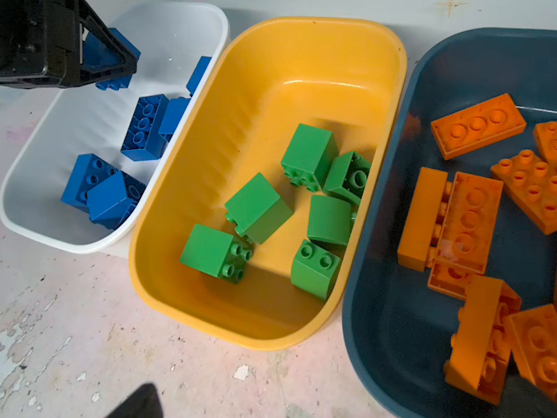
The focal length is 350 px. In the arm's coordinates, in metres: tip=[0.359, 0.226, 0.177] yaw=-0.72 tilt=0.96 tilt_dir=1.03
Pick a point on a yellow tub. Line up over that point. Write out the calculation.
Yellow tub: pixel (317, 72)
Spot straight below the gripper: (371, 394)
Error right in the picture ≈ -0.039 m
Error up in the picture ≈ 0.258 m
Picture right, in the arm's axes = (cos(yaw), sin(yaw)) = (cos(-0.72), sin(-0.72)) = (0.752, -0.659)
Picture up, in the arm's axes = (-sin(yaw), cos(yaw)) = (0.659, 0.752)
Move = error right × picture right + error up × picture up = -0.039 × (0.752, -0.659) + 0.258 × (0.659, 0.752) = (0.141, 0.220) m
New position = tip + move = (0.359, 0.226) + (0.141, 0.220) = (0.500, 0.446) m
Length of the move = √(0.141² + 0.220²) = 0.261 m
Lined up before moving (within 0.02 m)? 0.261 ≥ 0.02, so no
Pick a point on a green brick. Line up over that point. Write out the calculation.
Green brick: pixel (218, 253)
Spot straight below the gripper: (371, 394)
Error right in the picture ≈ -0.115 m
Error up in the picture ≈ 0.090 m
Picture right, in the arm's axes = (cos(yaw), sin(yaw)) = (cos(-0.72), sin(-0.72)) = (0.752, -0.659)
Picture up, in the arm's axes = (-sin(yaw), cos(yaw)) = (0.659, 0.752)
Move = error right × picture right + error up × picture up = -0.115 × (0.752, -0.659) + 0.090 × (0.659, 0.752) = (-0.027, 0.143) m
New position = tip + move = (0.359, 0.226) + (-0.027, 0.143) = (0.332, 0.369) m
Length of the move = √((-0.027)² + 0.143²) = 0.146 m
Lined up before moving (within 0.02 m)? 0.146 ≥ 0.02, so no
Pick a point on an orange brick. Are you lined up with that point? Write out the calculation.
Orange brick: pixel (489, 122)
Spot straight below the gripper: (371, 394)
Error right in the picture ≈ 0.102 m
Error up in the picture ≈ 0.180 m
Picture right, in the arm's axes = (cos(yaw), sin(yaw)) = (cos(-0.72), sin(-0.72)) = (0.752, -0.659)
Picture up, in the arm's axes = (-sin(yaw), cos(yaw)) = (0.659, 0.752)
Move = error right × picture right + error up × picture up = 0.102 × (0.752, -0.659) + 0.180 × (0.659, 0.752) = (0.195, 0.068) m
New position = tip + move = (0.359, 0.226) + (0.195, 0.068) = (0.554, 0.294) m
Length of the move = √(0.195² + 0.068²) = 0.207 m
Lined up (within 0.02 m)? 0.207 ≥ 0.02, so no
